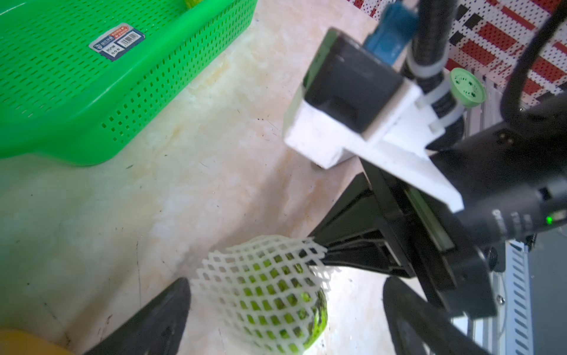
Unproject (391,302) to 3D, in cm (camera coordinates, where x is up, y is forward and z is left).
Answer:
(-5.3, 8.9, -4.7)

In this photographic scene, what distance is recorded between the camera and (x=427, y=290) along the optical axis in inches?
4.61

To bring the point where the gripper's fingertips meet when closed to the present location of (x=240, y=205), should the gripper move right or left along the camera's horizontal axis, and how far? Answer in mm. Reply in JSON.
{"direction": "left", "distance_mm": 51}

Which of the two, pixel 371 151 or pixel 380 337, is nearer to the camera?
pixel 371 151

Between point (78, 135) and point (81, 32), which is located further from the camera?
point (81, 32)

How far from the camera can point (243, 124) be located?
254 millimetres

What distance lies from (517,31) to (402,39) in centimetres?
55.2

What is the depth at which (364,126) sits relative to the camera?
0.079 metres

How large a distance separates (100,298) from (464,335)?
238mm

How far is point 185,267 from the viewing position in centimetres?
18.5

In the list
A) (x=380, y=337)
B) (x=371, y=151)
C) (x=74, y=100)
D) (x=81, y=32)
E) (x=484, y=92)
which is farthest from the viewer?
(x=484, y=92)

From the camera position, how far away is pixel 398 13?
7.0 cm

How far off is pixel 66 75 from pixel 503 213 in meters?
0.385

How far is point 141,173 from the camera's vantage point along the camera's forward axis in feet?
0.673

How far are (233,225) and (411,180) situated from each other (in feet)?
0.553

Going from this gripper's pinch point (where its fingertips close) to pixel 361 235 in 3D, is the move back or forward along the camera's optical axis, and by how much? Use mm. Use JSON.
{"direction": "forward", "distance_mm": 36}

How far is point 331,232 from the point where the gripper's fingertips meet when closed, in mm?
63

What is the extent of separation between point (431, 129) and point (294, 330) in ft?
0.490

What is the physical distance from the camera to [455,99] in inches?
3.62

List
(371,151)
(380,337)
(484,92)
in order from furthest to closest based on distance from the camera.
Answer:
(484,92), (380,337), (371,151)

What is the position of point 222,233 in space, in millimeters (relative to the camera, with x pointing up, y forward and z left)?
(-56, 203, 65)

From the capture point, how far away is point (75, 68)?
223 millimetres

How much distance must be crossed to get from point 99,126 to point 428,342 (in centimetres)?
23.4

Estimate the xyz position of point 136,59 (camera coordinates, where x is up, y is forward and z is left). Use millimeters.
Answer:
(85, 155, 117)

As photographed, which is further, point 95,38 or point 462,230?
point 95,38

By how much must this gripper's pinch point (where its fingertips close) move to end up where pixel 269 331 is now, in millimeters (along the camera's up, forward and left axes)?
(-59, 54, 13)

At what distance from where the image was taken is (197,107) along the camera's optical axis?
24.7 centimetres
